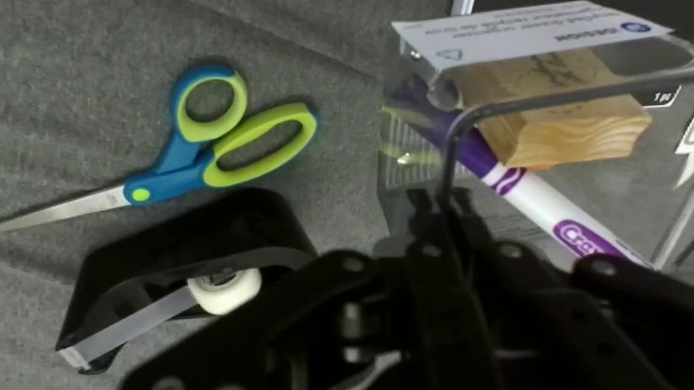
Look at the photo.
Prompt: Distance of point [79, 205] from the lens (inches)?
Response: 13.6

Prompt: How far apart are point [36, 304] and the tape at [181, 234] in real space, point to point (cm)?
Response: 12.8

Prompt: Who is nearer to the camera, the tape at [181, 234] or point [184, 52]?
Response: point [184, 52]

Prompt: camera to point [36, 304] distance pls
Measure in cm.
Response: 39.8

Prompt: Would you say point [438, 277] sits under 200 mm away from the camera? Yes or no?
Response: yes

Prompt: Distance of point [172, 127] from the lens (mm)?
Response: 331

